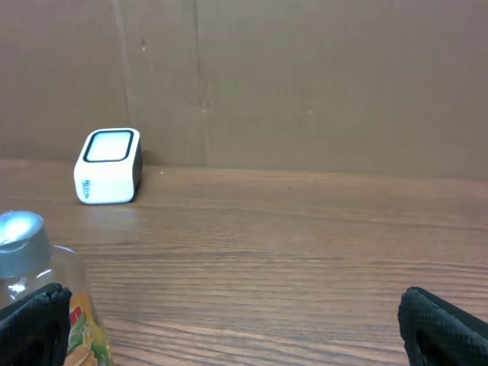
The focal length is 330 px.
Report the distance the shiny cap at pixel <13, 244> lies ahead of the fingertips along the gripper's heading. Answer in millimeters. 72 mm
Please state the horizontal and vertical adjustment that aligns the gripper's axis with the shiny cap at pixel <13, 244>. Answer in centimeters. left: 12.2 cm / down: 3.1 cm
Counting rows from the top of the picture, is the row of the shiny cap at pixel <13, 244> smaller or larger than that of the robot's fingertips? smaller
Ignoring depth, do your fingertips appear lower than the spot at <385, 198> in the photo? yes
